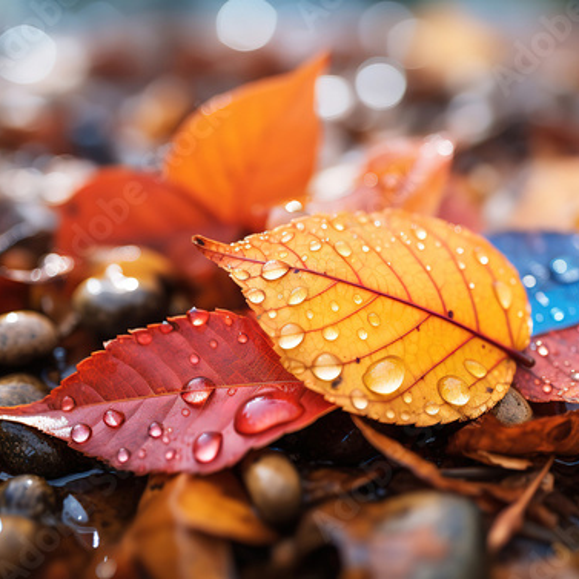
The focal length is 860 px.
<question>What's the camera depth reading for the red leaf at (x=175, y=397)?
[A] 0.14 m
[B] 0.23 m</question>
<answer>[A]</answer>
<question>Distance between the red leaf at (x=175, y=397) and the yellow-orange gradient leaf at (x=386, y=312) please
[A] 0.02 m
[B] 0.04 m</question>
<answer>[B]</answer>
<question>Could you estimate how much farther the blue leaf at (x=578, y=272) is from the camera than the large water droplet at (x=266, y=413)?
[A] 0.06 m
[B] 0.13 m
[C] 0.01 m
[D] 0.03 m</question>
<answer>[D]</answer>
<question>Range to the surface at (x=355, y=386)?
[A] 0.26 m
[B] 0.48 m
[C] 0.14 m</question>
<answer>[C]</answer>
